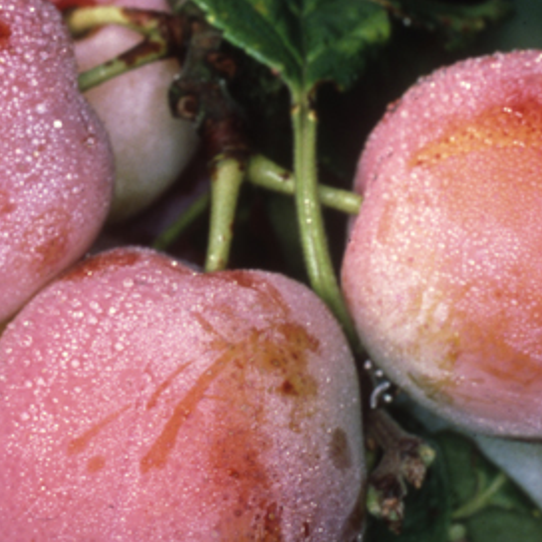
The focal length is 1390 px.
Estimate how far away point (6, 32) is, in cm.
14.4
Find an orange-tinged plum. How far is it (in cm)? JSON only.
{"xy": [166, 469], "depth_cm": 13.5}
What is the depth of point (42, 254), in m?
0.146
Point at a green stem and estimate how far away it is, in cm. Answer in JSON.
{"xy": [313, 214], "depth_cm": 15.3}
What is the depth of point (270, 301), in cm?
14.3
